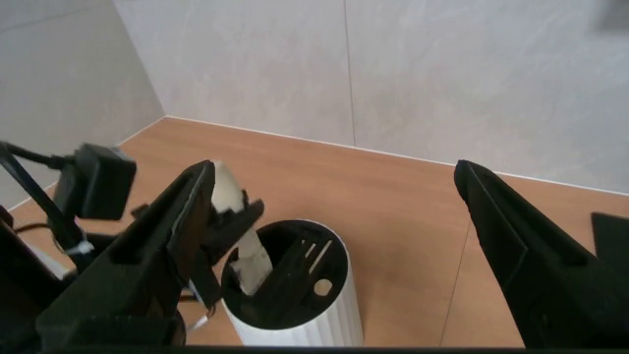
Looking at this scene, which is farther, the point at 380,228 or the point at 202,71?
the point at 202,71

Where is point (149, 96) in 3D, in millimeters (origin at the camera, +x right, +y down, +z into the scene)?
(-573, -280, 1121)

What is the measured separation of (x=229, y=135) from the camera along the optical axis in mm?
1055

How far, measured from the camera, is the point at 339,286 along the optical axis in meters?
0.357

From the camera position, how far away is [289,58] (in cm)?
80.2

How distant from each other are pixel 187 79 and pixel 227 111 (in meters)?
0.172

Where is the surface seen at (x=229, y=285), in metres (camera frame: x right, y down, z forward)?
(-0.097, 0.127, 0.371)

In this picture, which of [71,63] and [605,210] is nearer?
[605,210]

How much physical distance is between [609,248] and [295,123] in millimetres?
733

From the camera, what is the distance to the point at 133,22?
1012 mm

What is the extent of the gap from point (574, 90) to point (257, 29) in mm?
678

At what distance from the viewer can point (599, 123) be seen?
565 mm

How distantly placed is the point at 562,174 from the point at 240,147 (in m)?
0.824

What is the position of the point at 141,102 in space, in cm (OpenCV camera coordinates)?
(-59.3, -25.4, 109.9)

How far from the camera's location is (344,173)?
838mm

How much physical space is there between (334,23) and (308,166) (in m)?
0.369

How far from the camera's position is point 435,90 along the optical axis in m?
0.672

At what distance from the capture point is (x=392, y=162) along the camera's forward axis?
819 millimetres

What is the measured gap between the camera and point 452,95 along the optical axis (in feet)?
2.166

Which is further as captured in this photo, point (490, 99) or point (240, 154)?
point (240, 154)

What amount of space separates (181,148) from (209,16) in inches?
17.31
